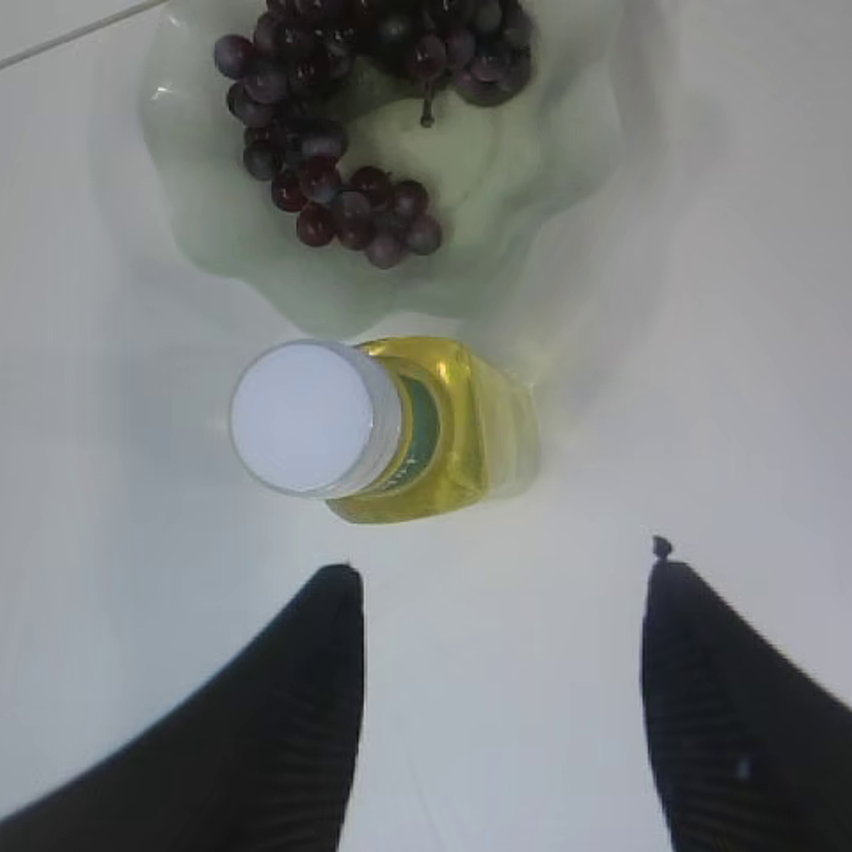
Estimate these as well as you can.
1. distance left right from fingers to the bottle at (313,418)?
left 4.6 cm
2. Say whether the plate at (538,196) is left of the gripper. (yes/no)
no
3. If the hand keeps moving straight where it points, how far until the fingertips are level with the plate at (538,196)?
around 30.4 cm
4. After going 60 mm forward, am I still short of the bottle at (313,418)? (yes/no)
yes
